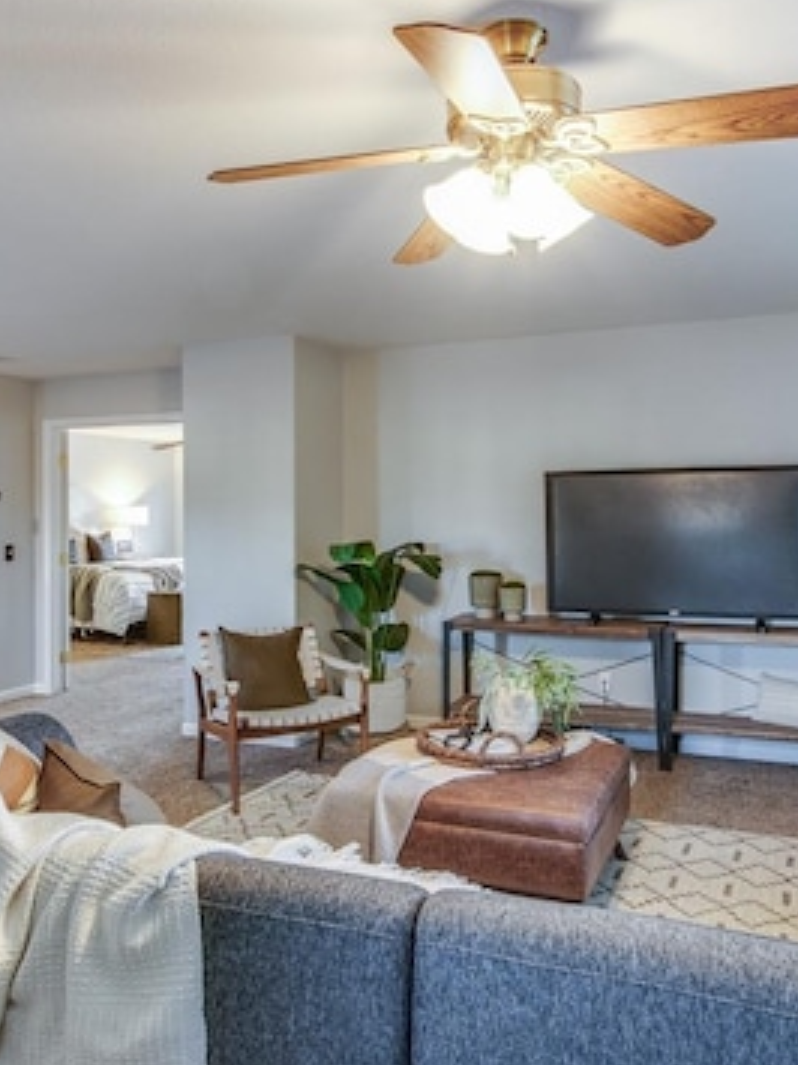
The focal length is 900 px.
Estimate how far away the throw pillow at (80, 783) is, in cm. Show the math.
Opposite edges: (38, 774), (121, 788)
Real span ≈ 20.9 cm
Apparent span = √((121 - 38)² + (788 - 774)²) = 84 px
Distance from the camera = focal length × real span / apparent span = 900 × 20.9 / 84 = 223.9 cm
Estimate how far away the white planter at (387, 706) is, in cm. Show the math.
Opposite edges: (392, 672), (391, 733)
Real span ≈ 34.7 cm
Apparent span = √((392 - 391)² + (733 - 672)²) = 61 px
Distance from the camera = focal length × real span / apparent span = 900 × 34.7 / 61 = 512.0 cm
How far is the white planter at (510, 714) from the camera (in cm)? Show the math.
Opposite edges: (516, 679), (516, 741)
Real span ≈ 23.7 cm
Apparent span = 741 - 679 = 62 px
Distance from the camera = focal length × real span / apparent span = 900 × 23.7 / 62 = 344.0 cm
